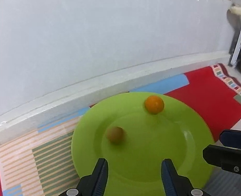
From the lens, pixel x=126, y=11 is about 24.1 cm away.
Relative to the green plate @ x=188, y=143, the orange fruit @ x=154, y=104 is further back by 4.8 cm.
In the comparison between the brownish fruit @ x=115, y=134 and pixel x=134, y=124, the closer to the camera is the brownish fruit @ x=115, y=134.
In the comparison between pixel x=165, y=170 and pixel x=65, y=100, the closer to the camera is pixel x=165, y=170.
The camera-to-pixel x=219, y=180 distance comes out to 17.8 cm.
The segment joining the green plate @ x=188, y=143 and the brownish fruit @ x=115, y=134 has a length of 11.6 cm.
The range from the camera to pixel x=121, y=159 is 21.5 cm.
